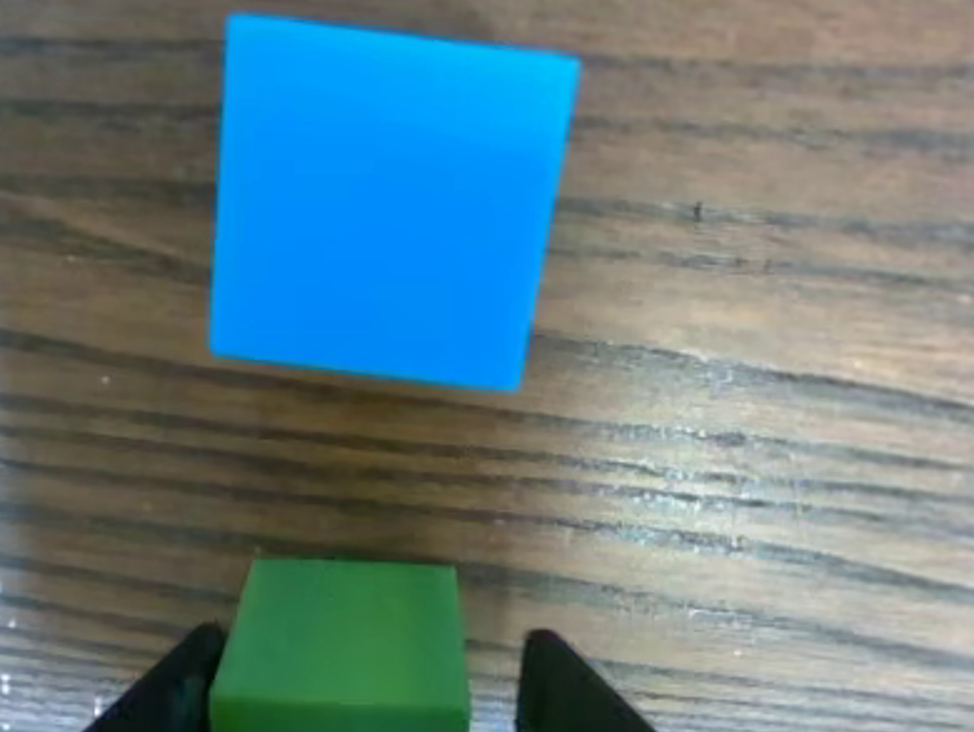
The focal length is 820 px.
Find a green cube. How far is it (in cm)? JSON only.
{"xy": [335, 708], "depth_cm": 7.9}
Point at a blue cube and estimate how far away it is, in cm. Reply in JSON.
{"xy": [393, 203], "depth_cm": 6.2}
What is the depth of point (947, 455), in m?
0.096
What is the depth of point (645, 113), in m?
0.084
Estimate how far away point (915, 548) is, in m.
0.101
